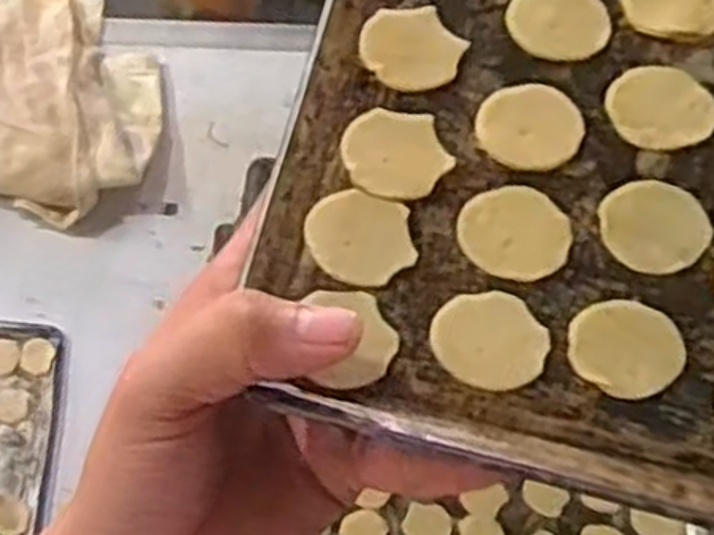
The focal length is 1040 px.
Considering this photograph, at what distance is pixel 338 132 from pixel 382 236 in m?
0.038

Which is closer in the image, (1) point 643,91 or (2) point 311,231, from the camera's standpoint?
(2) point 311,231

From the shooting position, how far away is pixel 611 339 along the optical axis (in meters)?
0.313

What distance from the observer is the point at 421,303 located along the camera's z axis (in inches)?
12.38

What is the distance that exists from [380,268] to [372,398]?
42 millimetres

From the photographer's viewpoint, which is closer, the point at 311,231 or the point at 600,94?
the point at 311,231

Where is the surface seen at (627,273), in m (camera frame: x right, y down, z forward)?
(0.075, 0.002, 0.326)

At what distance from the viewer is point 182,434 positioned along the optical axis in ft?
0.934

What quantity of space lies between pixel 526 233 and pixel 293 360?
8.8cm

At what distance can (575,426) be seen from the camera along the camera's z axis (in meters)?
0.299

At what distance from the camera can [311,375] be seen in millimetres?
291

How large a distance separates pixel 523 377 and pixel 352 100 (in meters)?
0.103

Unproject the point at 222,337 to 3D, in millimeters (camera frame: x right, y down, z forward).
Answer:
(-35, 19, 271)

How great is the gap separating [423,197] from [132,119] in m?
0.668

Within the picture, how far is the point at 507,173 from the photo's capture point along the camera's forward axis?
33.7cm

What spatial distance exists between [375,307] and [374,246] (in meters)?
0.020

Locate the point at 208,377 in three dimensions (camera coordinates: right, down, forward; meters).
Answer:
(-0.040, 0.030, 0.276)

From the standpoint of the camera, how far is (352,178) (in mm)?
328

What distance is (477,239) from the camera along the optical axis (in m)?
0.325

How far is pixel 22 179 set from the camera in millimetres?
860
